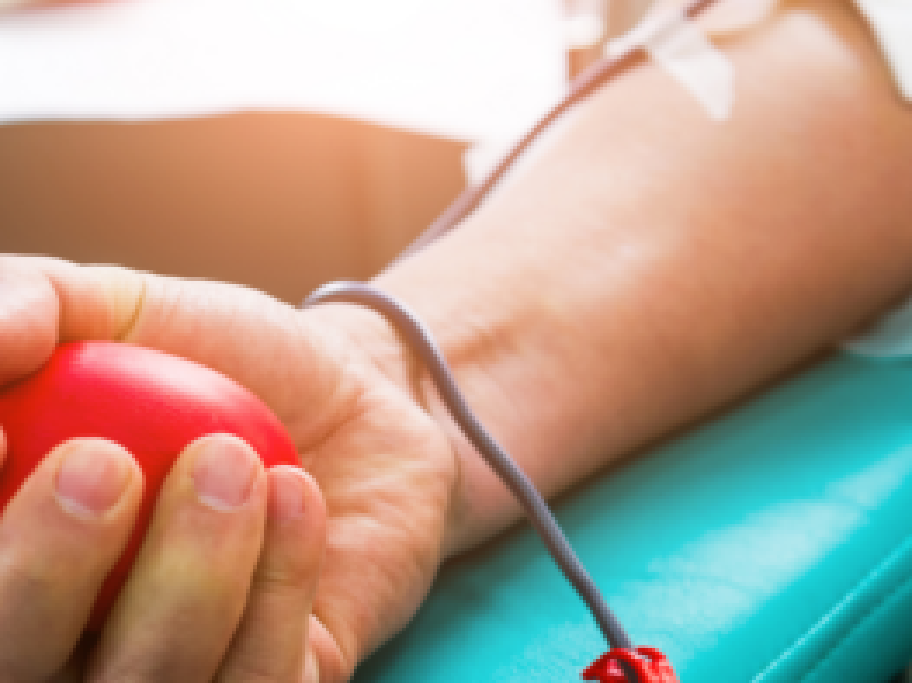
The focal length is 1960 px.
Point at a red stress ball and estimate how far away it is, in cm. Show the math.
Position in the image: (123, 417)
Edge pixels: (8, 452), (258, 400)
Span in the image = sqrt((258 - 8)**2 + (452 - 400)**2) = 255 px
Real span ~ 4.5 cm
Distance from the camera = focal length * real span / span in the image = 1960 * 4.5 / 255 = 34.6 cm
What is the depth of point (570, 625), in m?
0.390
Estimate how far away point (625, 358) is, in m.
0.459
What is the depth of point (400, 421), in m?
0.414
